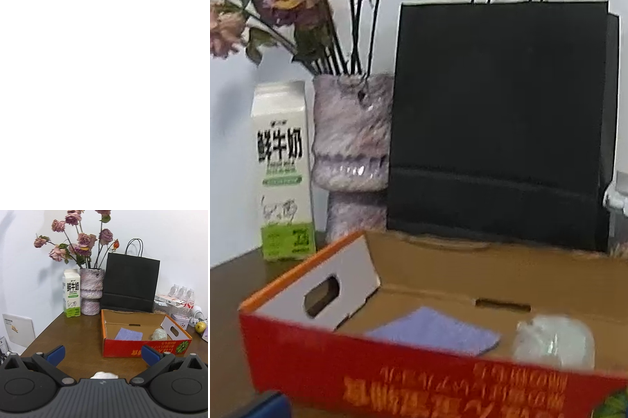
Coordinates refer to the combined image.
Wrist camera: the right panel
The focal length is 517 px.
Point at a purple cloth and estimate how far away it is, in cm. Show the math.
Position in the image: (434, 329)
Edges: (389, 322), (499, 340)
Size in pixels = √((499 - 389)² + (340 - 322)²) = 111 px
True size ≈ 10.6 cm
Distance from the camera = focal length · true size / size in pixels = 517 · 10.6 / 111 = 49.4 cm
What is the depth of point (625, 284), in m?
0.504
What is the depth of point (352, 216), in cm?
65.4
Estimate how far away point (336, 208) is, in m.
0.660
